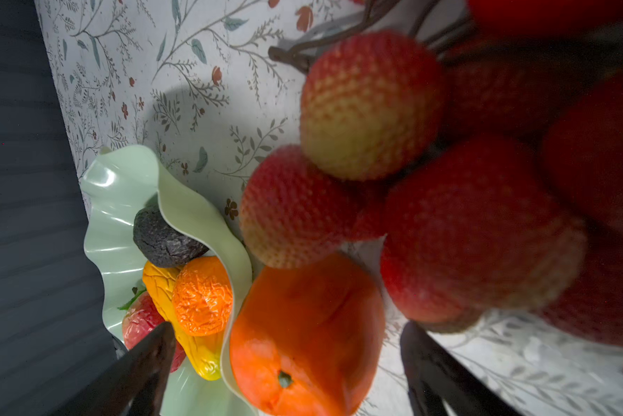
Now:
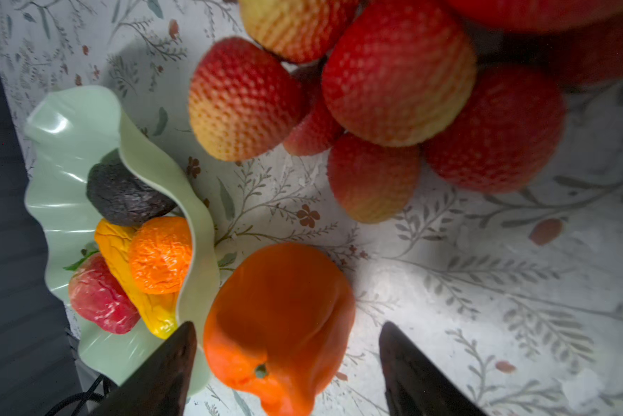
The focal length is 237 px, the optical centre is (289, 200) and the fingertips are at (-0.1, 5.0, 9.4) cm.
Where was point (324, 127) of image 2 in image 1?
[380, 227]
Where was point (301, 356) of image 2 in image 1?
out of view
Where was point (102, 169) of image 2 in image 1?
[146, 216]
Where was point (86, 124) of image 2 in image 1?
[131, 178]
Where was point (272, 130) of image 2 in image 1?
[323, 252]
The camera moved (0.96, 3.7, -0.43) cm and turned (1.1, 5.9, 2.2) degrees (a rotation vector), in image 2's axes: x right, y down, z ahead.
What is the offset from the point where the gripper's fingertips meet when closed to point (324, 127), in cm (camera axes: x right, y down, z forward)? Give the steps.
Match in image 1: (380, 227)
Lens distortion: small
Corrected for the turn = (380, 227) rotated by (-1.1, -5.9, -2.2) degrees = (354, 228)
Disparity in y = 228 − 127 = 101 px
Pixels from centre = 228 − 200 = 28 px
Depth = (focal length × move down − pixels from centre × move ahead) ÷ disparity = (237 × 3.7 − 28 × (-0.43)) ÷ 101 = (876.9 − (-12.04)) ÷ 101 = 888.94 ÷ 101 = 8.8 cm
Right of the camera ≈ 1.3 cm
Down from the camera ≈ -2.5 cm
Offset = (right, down, depth) − fingertips = (1.3, -2.5, 8.8) − (-0.1, 5.0, 9.4) = (1.4, -7.5, -0.6) cm
Between the fingers? no
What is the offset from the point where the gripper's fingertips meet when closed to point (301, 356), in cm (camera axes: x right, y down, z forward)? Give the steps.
Match in image 1: out of view, so can't triangulate
Depth by eye ≈ 9.5 cm
Right of the camera ≈ 0.5 cm
Down from the camera ≈ 5.9 cm
Offset = (right, down, depth) − fingertips = (0.5, 5.9, 9.5) − (-0.1, 5.0, 9.4) = (0.6, 0.9, 0.1) cm
Between the fingers? yes
